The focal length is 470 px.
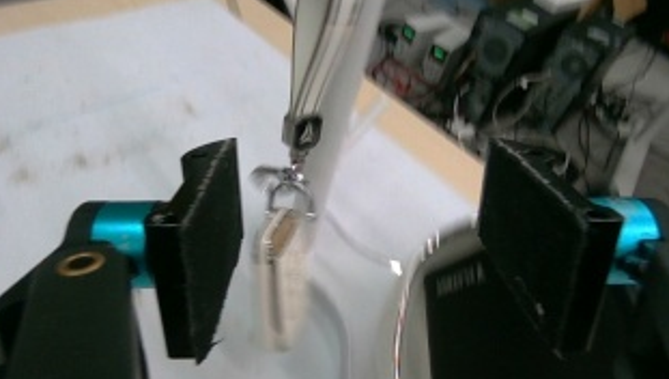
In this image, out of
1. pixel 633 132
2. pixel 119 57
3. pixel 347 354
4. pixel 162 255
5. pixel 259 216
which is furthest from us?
pixel 633 132

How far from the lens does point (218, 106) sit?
0.408 metres

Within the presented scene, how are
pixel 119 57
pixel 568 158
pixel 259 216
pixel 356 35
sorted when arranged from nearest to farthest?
pixel 356 35 → pixel 259 216 → pixel 119 57 → pixel 568 158

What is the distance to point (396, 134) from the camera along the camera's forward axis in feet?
1.451

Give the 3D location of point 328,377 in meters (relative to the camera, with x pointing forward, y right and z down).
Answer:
(0.262, -0.004, 0.107)

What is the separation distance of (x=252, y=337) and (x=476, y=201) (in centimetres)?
22.4

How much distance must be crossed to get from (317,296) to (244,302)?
0.046m

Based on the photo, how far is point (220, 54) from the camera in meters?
0.463

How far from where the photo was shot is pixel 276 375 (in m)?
0.257

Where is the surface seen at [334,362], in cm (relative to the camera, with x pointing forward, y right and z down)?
(26.9, 0.0, 10.1)

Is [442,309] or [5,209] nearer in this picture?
[442,309]

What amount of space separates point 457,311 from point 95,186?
10.03 inches

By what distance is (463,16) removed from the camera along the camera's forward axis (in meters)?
2.131

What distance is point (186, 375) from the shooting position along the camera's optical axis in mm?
247

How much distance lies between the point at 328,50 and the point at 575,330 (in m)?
0.149

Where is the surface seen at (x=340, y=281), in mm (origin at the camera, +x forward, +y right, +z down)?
(292, 4, 57)

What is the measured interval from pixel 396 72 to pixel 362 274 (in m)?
1.532

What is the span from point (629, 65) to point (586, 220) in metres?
2.451

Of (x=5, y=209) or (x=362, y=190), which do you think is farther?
(x=362, y=190)

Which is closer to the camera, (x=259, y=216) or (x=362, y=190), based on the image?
(x=259, y=216)

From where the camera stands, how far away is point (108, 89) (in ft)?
1.300

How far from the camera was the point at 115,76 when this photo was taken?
410 millimetres

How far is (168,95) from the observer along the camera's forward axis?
40.6 cm
